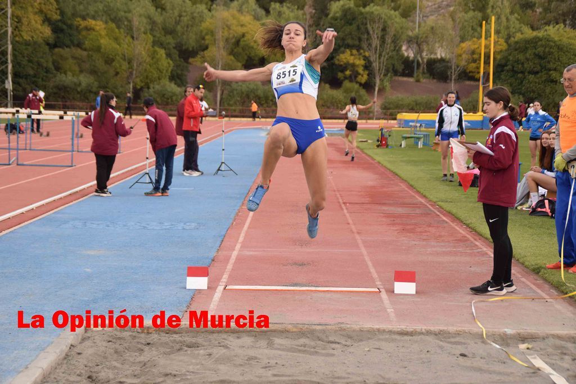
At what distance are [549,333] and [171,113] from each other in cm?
5477

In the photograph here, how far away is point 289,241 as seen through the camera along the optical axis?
363 inches

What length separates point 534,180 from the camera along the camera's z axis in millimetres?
10867

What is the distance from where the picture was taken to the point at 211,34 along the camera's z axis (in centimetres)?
7738

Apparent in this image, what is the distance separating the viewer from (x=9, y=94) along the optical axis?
44844 millimetres

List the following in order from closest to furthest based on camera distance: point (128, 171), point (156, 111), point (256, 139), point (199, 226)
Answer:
point (199, 226), point (156, 111), point (128, 171), point (256, 139)

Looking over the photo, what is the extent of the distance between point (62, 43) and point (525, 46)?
4740 centimetres

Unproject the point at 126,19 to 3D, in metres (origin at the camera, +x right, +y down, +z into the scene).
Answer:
(-17.29, -18.53, 72.94)

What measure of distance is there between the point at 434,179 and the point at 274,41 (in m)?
11.0

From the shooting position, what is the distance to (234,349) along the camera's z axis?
5.02 m

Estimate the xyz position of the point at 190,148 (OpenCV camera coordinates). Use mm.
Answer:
(-2407, -1088, 16859)

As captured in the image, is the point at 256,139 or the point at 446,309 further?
the point at 256,139

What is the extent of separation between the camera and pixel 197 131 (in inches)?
650

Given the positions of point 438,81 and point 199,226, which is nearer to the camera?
point 199,226

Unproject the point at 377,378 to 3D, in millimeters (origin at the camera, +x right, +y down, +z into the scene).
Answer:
(595, 1237, 4504)

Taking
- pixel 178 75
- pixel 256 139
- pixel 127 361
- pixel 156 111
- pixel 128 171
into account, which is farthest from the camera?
pixel 178 75

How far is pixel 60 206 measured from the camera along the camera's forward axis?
1179 centimetres

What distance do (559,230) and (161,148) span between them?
828 cm

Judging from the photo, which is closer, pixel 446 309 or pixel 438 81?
pixel 446 309

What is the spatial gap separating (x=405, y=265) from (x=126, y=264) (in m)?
3.18

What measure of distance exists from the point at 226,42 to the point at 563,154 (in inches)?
2689

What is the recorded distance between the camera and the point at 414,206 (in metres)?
12.7

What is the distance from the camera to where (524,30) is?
247 ft
